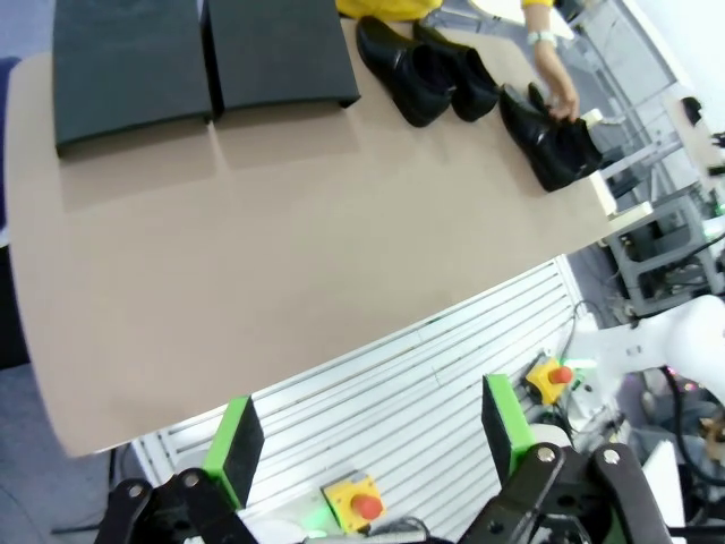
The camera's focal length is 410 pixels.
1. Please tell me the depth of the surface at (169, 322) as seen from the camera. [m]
0.455 m.
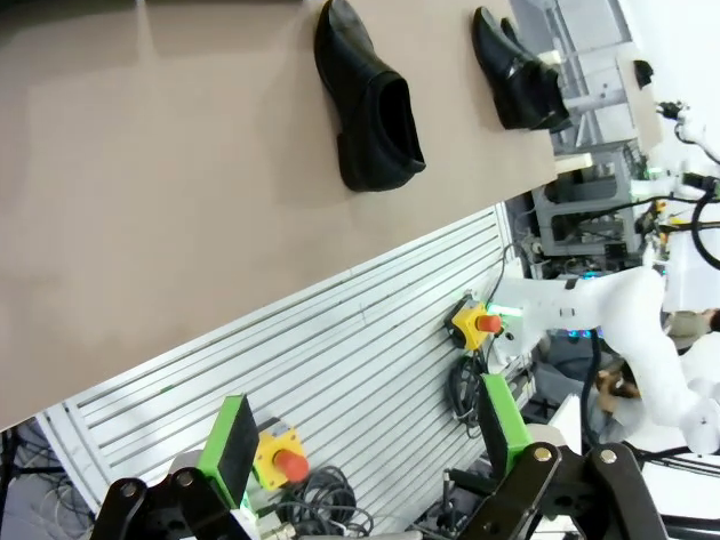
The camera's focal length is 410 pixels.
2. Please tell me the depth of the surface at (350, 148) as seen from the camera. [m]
0.478 m.
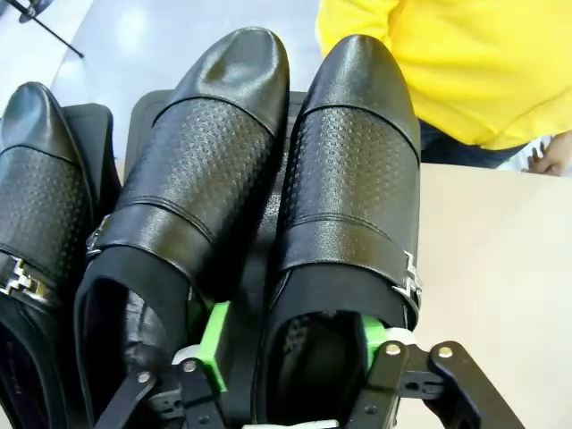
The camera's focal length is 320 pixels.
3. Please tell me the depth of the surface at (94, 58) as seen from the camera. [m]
1.415 m.
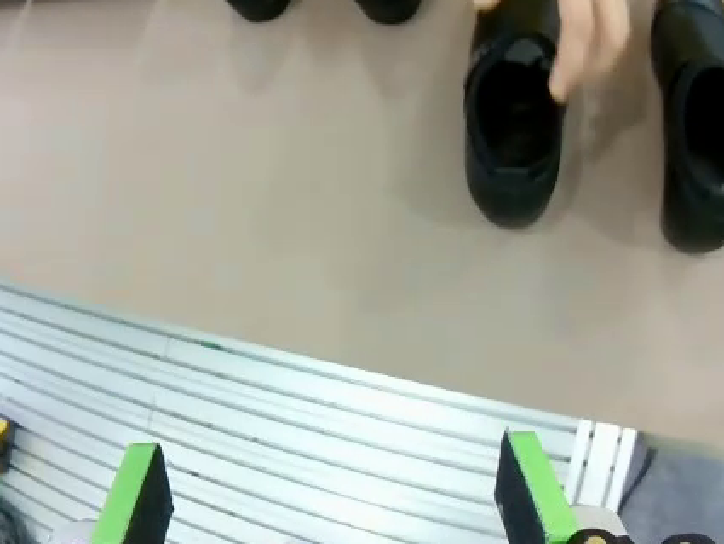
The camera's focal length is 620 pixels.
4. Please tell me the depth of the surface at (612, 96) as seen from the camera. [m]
0.499 m.
